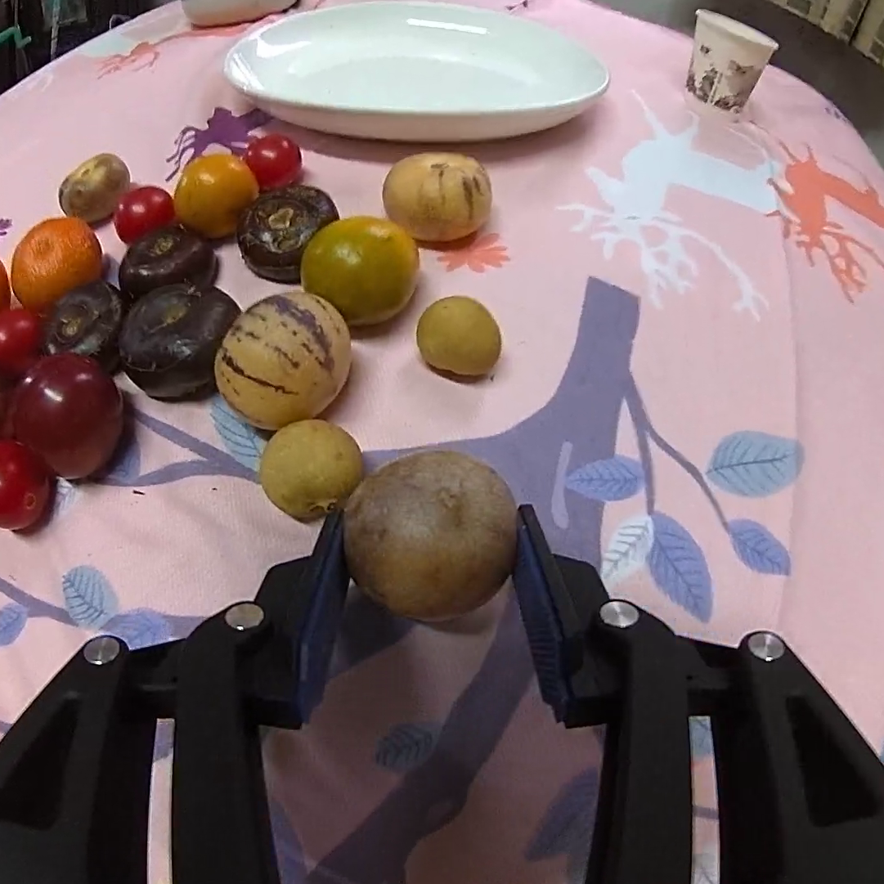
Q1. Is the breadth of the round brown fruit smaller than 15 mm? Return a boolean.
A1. False

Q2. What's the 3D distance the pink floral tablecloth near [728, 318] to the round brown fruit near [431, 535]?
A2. 168 mm

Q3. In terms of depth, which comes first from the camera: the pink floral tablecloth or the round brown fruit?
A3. The round brown fruit

